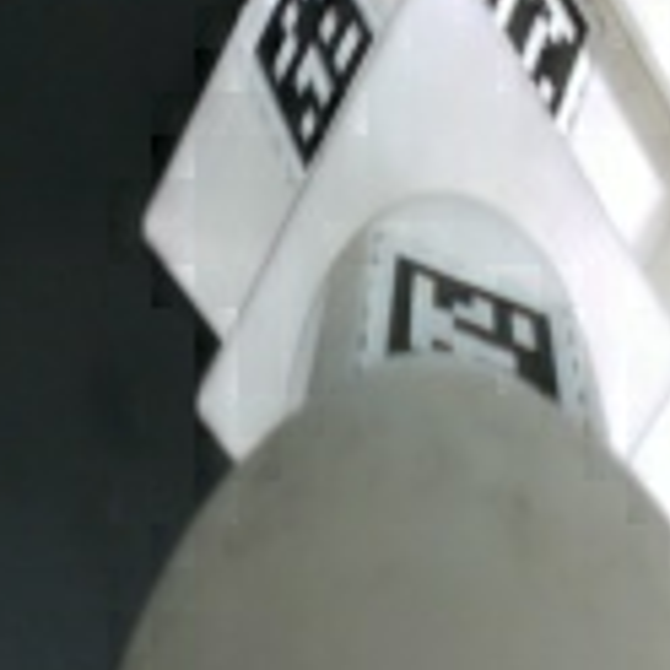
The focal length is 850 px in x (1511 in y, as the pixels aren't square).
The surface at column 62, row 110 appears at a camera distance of 7.5 in.
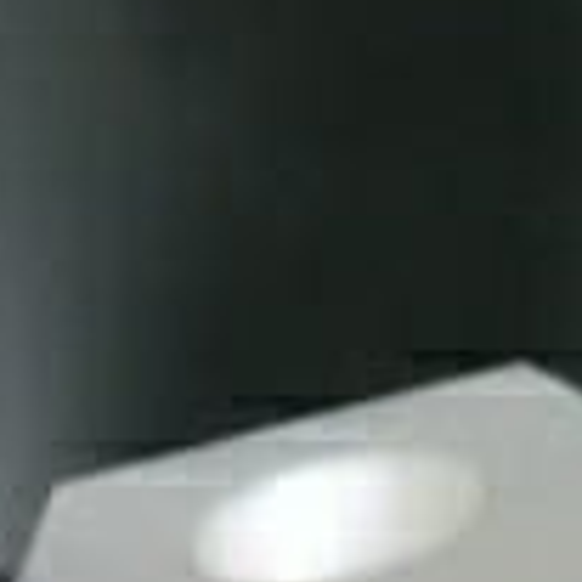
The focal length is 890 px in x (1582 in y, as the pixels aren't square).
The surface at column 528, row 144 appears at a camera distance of 5.6 in.
